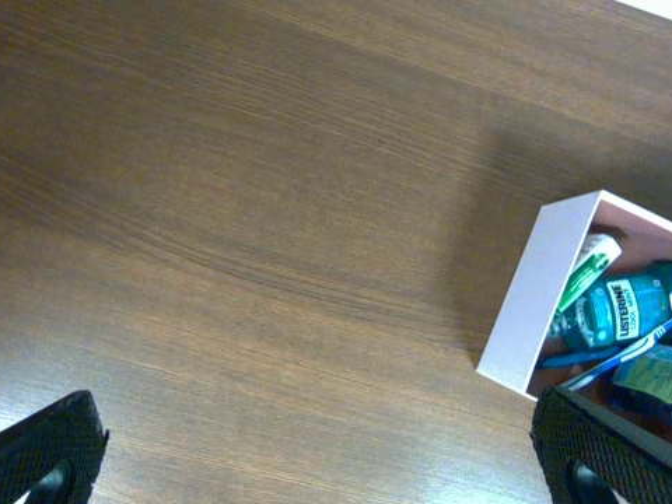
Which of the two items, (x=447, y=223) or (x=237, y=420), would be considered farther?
(x=447, y=223)

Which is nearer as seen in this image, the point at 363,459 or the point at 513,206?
the point at 363,459

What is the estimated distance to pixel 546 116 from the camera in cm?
50.2

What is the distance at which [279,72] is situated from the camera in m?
0.47

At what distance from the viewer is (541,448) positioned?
95 mm

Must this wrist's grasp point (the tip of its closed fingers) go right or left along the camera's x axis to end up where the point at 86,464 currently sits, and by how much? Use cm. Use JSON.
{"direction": "left", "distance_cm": 4.6}

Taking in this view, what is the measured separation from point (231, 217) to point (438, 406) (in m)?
0.29

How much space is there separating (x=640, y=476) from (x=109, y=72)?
525mm

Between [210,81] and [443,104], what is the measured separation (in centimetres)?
24.7

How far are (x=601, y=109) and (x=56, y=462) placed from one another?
586 millimetres

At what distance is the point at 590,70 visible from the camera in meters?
0.51

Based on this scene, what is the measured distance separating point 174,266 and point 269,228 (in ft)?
0.33

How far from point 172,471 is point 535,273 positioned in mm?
401

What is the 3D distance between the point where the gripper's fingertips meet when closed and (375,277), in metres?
0.38

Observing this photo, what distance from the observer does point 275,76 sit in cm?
47.5

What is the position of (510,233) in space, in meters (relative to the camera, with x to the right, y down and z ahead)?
(0.186, -0.020, 0.488)

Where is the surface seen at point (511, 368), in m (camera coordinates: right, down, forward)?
(0.157, 0.105, 0.410)

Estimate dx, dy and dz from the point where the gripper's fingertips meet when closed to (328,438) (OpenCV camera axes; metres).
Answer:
(-0.005, 0.153, 0.359)

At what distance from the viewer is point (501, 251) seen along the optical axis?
486 mm

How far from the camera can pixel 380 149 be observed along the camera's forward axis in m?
0.48

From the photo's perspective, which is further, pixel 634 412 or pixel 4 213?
pixel 634 412

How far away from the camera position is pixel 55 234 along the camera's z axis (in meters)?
0.44

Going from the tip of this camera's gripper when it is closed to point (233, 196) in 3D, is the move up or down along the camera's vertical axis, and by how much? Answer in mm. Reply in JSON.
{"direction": "up", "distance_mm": 90}

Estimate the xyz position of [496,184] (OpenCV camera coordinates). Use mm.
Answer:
(172, -73, 491)

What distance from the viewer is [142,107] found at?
45.8 centimetres
